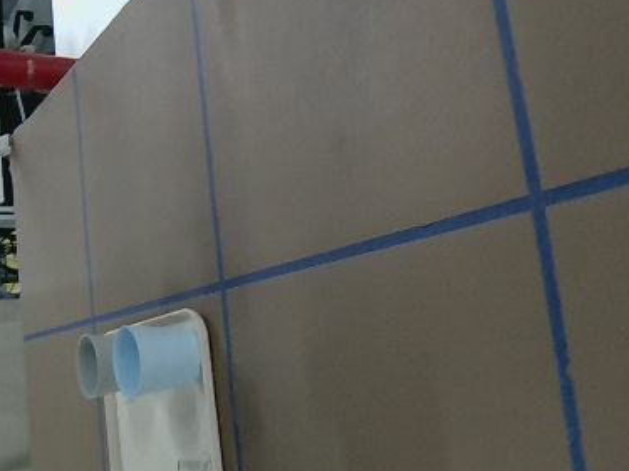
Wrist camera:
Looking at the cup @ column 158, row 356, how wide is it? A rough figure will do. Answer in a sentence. The true width of the cup @ column 158, row 356 is 7 centimeters.
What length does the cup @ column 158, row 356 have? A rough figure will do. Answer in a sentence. End to end, the cup @ column 158, row 356 spans about 10 centimeters.
